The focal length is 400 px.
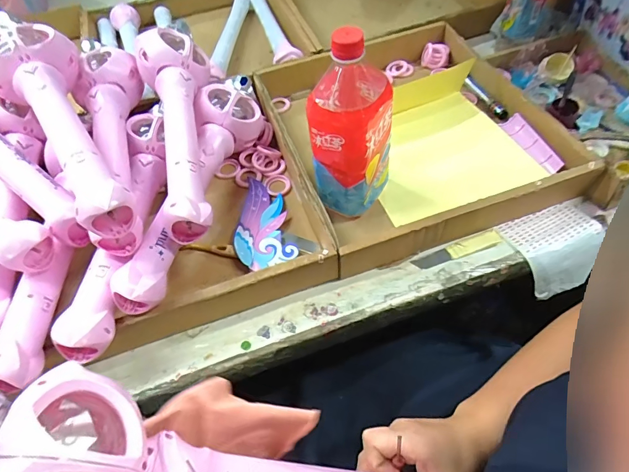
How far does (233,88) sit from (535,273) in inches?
18.35

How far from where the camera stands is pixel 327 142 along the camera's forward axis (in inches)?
16.57

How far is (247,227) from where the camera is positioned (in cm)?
51.0

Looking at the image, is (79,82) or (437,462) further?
(79,82)

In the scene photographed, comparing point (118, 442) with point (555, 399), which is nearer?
point (118, 442)

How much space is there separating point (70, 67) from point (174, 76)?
0.416 feet

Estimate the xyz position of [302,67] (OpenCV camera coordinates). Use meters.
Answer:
(-0.019, -0.270, 0.640)

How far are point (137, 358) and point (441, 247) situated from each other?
0.373m

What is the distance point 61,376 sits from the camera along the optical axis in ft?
0.707

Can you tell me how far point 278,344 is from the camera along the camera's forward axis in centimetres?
43.7

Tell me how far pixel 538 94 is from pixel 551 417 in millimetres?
527

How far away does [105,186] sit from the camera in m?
0.359

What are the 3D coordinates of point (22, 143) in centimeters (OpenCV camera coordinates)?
(-36.0, -11.4, 49.2)

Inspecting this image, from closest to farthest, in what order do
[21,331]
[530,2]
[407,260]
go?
[21,331] → [407,260] → [530,2]

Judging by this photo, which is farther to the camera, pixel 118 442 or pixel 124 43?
pixel 124 43

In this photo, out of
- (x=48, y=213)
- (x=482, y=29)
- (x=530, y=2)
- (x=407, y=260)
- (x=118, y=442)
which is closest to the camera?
(x=118, y=442)

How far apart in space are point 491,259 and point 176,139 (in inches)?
15.58

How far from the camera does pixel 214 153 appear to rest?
503mm

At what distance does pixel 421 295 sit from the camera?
45.9 centimetres

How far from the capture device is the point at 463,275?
46.9 cm

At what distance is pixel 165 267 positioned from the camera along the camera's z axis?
1.329 ft

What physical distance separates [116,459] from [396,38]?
2.339 ft

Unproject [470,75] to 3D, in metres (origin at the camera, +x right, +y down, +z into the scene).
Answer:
(0.244, -0.251, 0.624)
